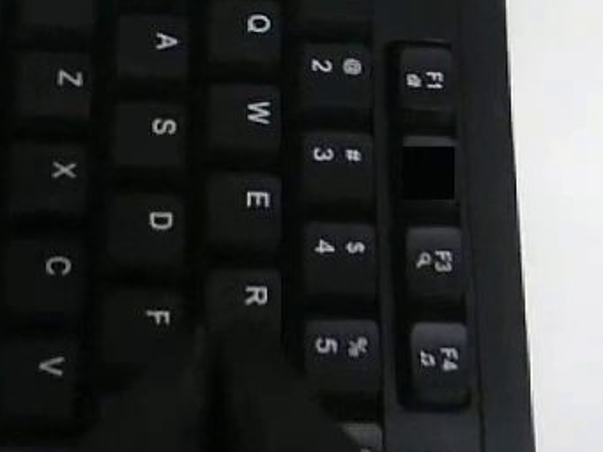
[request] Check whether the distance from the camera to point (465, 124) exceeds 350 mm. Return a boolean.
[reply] False
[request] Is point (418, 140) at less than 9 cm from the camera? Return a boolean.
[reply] False
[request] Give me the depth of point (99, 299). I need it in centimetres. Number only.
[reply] 16
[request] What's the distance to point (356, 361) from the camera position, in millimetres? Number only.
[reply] 168
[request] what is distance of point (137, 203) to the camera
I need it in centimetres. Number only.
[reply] 16
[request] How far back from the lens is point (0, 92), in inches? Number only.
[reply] 7
